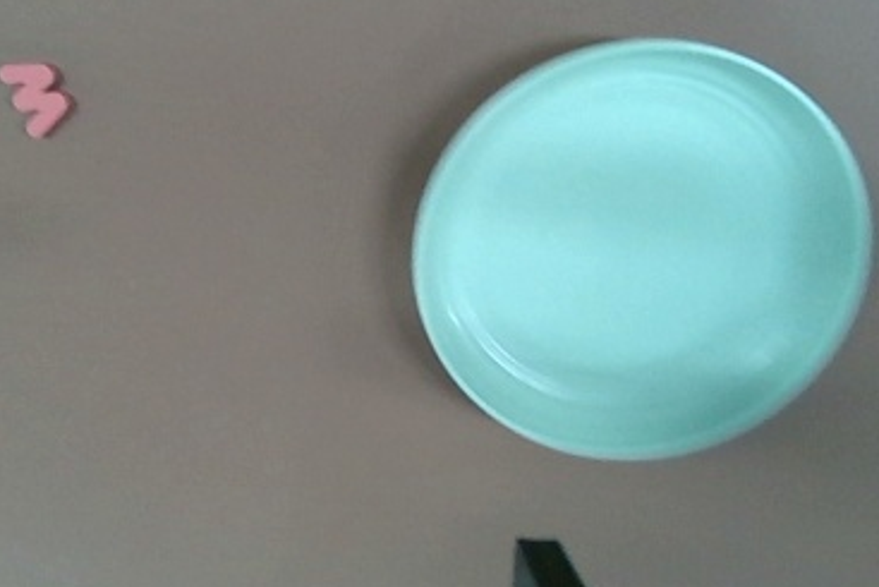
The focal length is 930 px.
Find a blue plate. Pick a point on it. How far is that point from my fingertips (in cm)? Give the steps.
Where the fingertips would meet: at (249, 559), depth ≈ 16.4 cm
Blue plate: at (647, 228), depth ≈ 42.9 cm
Ahead = object depth - fingertip depth = 42.9 - 16.4 = 26.5 cm
Right of the fingertips ≈ 16.7 cm
Down from the fingertips ≈ -5.6 cm
Straight-line distance = sqrt(ahead^2 + right^2 + down^2) = sqrt(26.5^2 + 16.7^2 + (-5.6)^2) = 31.8 cm
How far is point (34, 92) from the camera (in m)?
0.434
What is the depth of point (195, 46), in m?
0.427
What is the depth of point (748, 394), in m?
0.435
